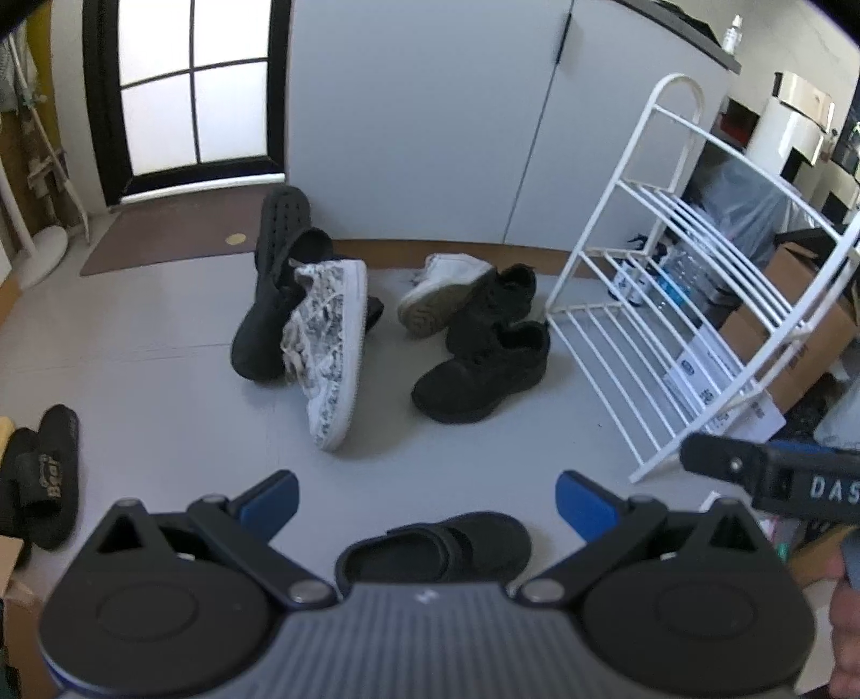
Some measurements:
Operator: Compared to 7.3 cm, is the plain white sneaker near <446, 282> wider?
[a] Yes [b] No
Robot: a
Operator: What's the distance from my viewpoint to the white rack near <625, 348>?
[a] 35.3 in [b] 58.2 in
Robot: a
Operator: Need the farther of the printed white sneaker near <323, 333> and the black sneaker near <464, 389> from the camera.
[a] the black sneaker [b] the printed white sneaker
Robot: a
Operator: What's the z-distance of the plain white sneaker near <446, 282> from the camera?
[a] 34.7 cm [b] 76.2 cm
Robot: b
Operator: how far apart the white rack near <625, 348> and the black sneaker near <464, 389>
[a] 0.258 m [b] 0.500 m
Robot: b
